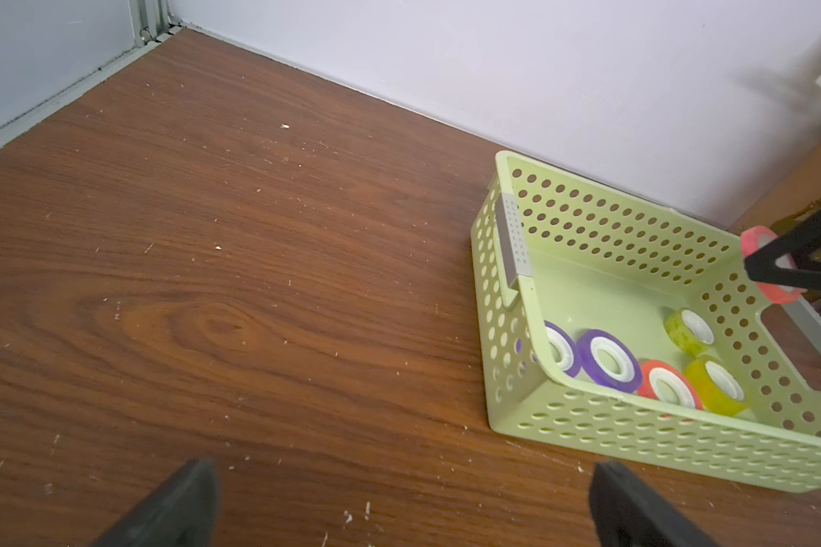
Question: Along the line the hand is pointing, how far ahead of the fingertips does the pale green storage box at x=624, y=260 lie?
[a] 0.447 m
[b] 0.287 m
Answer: [b]

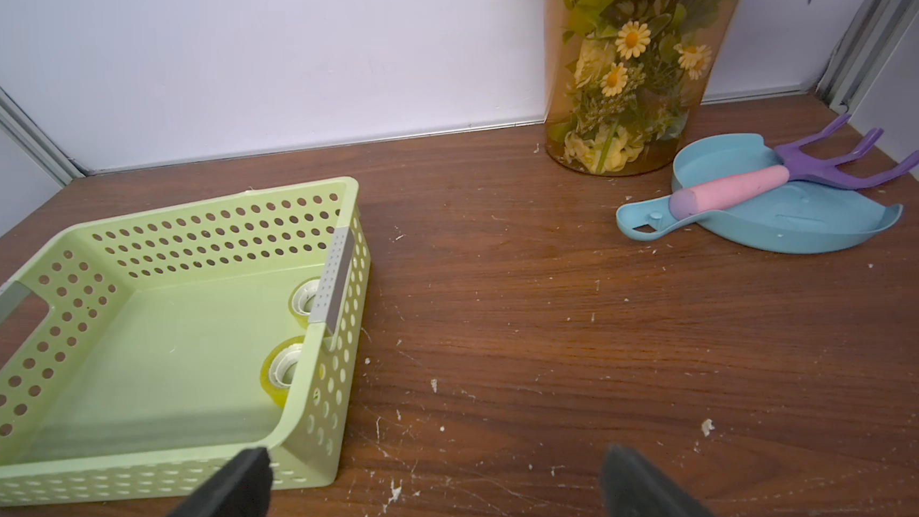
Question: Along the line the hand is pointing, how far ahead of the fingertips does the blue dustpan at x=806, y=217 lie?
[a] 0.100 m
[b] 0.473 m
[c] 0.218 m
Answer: [c]

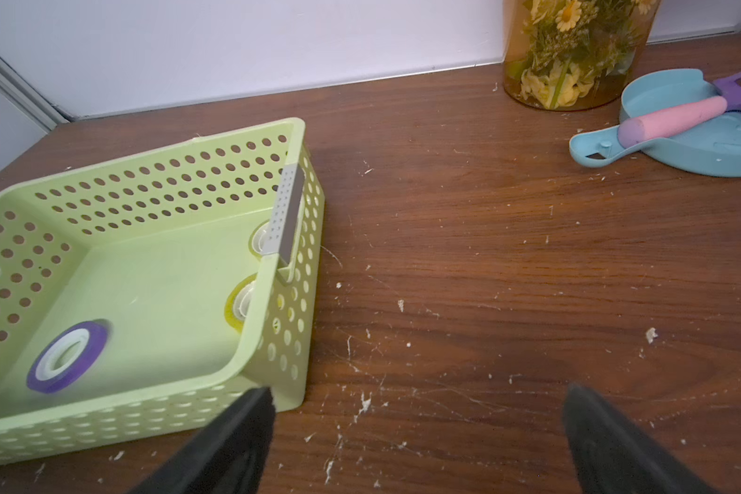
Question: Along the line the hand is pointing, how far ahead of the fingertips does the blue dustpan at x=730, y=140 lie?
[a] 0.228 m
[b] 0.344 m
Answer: [a]

